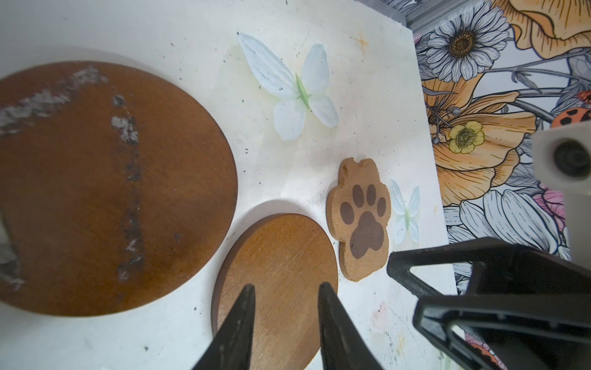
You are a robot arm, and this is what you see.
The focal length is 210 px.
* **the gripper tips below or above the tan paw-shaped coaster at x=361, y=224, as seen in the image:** Below
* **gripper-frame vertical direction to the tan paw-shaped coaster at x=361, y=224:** Down
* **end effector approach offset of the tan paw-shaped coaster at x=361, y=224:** 11.7 cm
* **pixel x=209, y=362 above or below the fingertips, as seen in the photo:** Below
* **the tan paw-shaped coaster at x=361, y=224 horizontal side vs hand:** Right
